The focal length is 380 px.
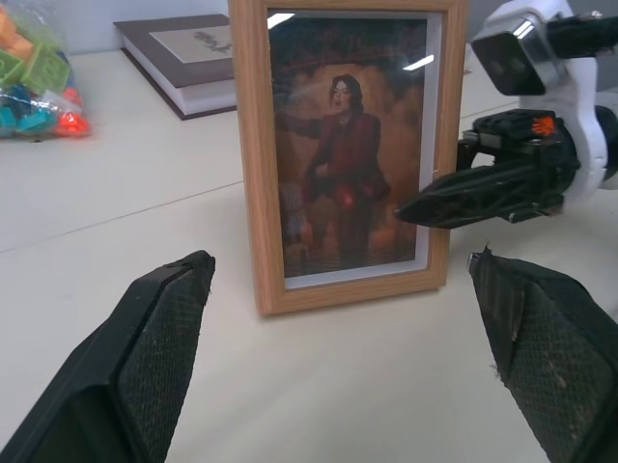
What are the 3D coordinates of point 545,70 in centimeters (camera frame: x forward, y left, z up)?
(19.3, -12.0, 8.3)

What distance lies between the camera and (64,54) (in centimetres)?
46.3

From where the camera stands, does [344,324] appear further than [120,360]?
Yes

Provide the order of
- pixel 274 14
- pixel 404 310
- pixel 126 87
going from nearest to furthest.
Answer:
1. pixel 274 14
2. pixel 404 310
3. pixel 126 87

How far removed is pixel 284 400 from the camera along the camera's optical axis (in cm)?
20.4

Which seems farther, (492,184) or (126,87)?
(126,87)

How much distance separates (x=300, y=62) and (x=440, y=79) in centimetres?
8.2

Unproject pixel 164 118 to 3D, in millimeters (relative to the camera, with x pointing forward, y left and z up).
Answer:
(453, 172, 137)

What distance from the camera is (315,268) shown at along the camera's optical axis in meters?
0.244

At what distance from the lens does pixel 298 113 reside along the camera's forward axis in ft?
0.684

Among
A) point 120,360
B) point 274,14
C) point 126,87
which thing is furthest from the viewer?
point 126,87

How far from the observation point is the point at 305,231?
233 millimetres

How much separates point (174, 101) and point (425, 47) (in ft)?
1.184

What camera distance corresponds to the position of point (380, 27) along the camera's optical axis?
204 mm

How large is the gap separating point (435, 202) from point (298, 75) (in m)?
0.101

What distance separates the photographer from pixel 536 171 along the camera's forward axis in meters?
0.208

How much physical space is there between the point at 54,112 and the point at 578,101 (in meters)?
0.464

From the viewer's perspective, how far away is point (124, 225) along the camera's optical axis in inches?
12.06

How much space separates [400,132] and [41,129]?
0.388 metres

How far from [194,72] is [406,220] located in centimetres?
37.3

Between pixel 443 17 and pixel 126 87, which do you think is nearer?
pixel 443 17

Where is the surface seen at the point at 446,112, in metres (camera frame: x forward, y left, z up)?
(0.223, -0.081, 0.071)

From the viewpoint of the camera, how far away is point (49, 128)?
0.406 metres
